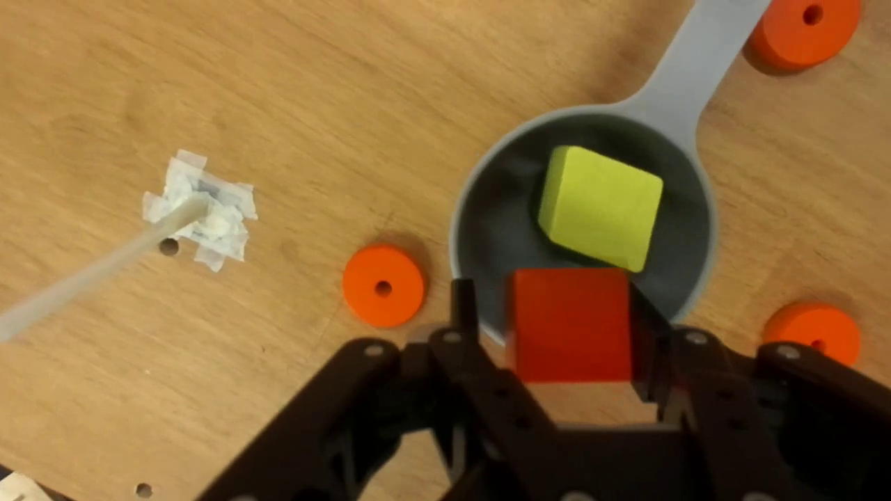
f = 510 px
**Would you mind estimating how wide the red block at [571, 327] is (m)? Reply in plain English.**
A gripper closing on the red block at [571, 327] needs an opening of about 0.035 m.

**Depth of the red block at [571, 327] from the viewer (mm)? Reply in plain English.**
From the viewpoint of this photo, the red block at [571, 327] is 152 mm away.

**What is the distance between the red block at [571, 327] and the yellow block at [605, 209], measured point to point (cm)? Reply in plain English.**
The red block at [571, 327] and the yellow block at [605, 209] sit about 3.8 cm from each other.

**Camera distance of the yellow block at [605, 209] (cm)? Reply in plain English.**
The distance between the lens and the yellow block at [605, 209] is 15.9 cm.

